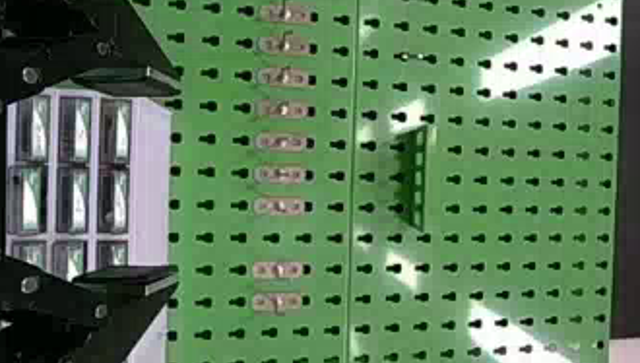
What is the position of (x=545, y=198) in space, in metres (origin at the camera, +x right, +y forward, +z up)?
(0.443, 0.783, -0.034)

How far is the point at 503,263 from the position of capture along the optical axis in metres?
0.778

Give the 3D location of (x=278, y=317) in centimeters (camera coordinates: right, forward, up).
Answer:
(-7.1, 74.1, -23.7)

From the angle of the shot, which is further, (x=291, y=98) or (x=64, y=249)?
(x=291, y=98)

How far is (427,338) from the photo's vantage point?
0.767 meters

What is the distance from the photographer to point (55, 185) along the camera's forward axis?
539mm

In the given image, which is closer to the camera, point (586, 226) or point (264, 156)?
point (264, 156)

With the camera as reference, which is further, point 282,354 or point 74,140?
point 282,354

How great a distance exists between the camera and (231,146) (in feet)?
2.388

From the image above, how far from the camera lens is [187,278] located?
0.725 meters

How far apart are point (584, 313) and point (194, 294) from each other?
751 millimetres

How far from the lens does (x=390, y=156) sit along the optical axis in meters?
0.753

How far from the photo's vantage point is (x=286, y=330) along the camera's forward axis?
74.3 centimetres

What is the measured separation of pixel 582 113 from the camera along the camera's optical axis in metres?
0.787

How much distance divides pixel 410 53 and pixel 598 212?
0.497 meters

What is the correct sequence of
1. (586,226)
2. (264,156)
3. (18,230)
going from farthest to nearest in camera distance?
(586,226) > (264,156) > (18,230)

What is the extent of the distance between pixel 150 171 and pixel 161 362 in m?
0.314

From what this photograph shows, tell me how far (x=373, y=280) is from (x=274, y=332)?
20.0 cm

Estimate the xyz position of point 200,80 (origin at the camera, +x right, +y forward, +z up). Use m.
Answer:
(-0.198, 0.723, 0.170)

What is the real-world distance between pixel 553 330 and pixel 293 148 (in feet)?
2.047

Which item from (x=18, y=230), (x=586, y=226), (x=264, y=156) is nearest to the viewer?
(x=18, y=230)

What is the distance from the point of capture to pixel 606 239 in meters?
0.798

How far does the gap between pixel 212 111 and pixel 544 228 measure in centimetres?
65.7
